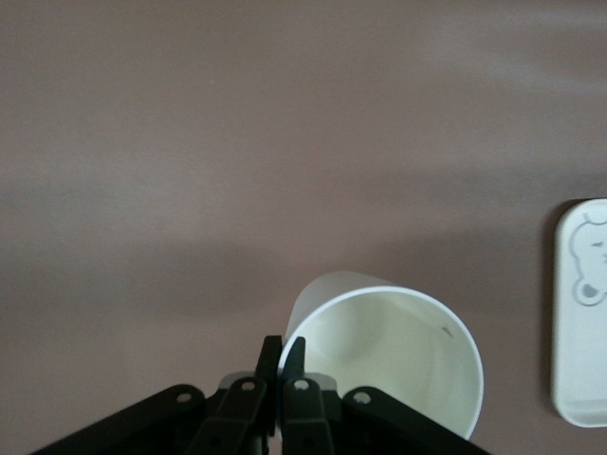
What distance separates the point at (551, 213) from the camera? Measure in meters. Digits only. 0.343
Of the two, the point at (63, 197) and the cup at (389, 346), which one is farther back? point at (63, 197)
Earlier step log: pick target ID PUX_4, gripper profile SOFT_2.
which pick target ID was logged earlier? The logged pick target ID was PUX_4.
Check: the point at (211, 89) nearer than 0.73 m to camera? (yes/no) yes
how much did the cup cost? can't tell from the photo
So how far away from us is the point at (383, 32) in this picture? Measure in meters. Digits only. 0.325
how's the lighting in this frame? dim, with soft shadows
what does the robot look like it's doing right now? It seems to be gripping the cup by its rim, or about to.
